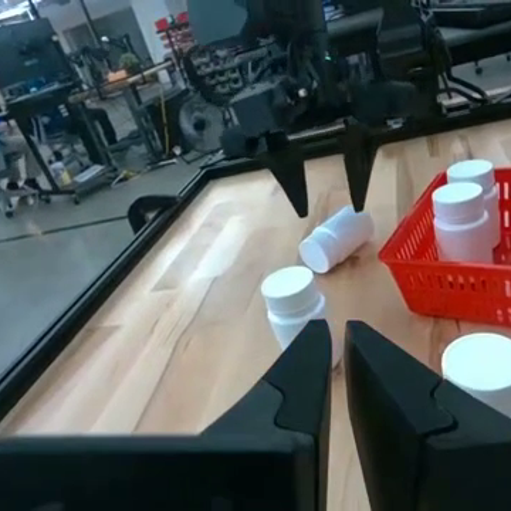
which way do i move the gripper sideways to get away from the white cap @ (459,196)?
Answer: left
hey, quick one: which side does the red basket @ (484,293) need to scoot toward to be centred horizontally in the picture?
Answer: left
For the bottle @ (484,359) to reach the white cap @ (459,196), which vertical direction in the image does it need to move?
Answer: up
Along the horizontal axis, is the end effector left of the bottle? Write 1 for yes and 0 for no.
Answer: 1
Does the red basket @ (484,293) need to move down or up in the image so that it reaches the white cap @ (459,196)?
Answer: up
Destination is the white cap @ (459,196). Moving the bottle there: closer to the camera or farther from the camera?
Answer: farther
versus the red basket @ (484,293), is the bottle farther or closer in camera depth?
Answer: closer
